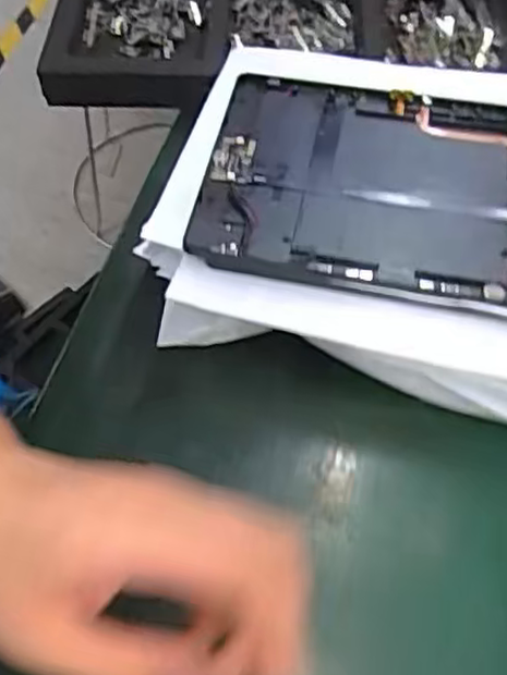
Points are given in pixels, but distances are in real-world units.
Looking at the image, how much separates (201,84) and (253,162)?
0.122 metres

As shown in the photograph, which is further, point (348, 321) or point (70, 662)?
point (348, 321)

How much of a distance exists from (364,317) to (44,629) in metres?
0.221

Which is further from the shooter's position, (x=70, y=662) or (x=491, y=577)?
(x=491, y=577)

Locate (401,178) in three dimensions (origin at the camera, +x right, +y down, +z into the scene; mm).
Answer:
(83, -90, 439)

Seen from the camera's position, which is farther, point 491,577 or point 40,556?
point 491,577

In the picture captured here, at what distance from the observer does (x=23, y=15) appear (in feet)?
6.499

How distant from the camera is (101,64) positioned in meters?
0.561

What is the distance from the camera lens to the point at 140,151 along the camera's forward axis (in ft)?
5.304

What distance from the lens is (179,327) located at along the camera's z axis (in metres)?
0.427

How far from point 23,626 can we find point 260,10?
1.728ft

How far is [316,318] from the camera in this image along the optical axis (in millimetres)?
388

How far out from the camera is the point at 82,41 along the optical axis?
1.994ft

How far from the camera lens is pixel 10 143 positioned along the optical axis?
5.490 ft

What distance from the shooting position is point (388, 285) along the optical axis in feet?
1.293

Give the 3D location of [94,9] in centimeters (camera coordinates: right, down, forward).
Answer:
(-13.4, -27.2, 62.8)

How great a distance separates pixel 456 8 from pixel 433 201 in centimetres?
25.6

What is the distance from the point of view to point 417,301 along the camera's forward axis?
39.2 cm

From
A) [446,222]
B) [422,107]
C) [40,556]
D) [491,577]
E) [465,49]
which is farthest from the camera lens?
[465,49]

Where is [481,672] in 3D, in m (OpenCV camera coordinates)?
(0.109, 0.162, 0.361)

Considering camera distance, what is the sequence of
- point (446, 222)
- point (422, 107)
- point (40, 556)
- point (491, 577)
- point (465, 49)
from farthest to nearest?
point (465, 49) > point (422, 107) > point (446, 222) > point (491, 577) > point (40, 556)

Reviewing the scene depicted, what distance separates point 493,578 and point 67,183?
1390mm

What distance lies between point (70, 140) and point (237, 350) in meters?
1.261
